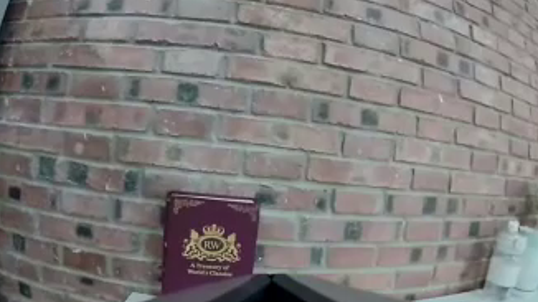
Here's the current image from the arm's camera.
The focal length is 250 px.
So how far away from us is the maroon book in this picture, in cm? approx. 38.8 cm
